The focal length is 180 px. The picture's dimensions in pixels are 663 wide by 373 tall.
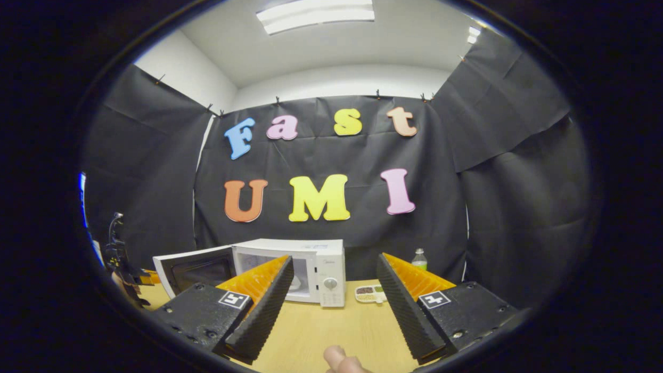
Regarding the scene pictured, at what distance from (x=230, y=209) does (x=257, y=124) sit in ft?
2.309

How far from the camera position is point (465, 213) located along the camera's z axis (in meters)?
0.812

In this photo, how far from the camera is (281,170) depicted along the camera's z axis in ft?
3.432

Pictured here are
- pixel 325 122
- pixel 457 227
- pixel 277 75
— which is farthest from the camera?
pixel 277 75

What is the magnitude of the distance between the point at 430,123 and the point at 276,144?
1124 millimetres

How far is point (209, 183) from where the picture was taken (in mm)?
921

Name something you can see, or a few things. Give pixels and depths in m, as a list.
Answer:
- white microwave (312, 261): 0.500 m
- green bottle (419, 258): 0.536 m

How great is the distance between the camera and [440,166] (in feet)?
3.036

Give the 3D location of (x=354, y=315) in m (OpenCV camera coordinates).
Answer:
(0.076, 0.464, 0.389)

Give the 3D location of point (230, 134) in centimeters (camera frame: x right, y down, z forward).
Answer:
(-73.2, -43.2, 102.9)

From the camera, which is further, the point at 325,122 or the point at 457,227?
the point at 325,122

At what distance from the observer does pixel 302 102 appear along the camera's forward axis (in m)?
1.179

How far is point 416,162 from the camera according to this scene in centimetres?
94.9

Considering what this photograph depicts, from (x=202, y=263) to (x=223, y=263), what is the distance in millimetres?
107

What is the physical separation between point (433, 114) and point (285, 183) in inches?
48.46

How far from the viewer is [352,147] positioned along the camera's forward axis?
3.456ft

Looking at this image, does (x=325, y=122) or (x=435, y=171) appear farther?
(x=325, y=122)

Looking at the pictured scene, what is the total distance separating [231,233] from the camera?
89.5 centimetres
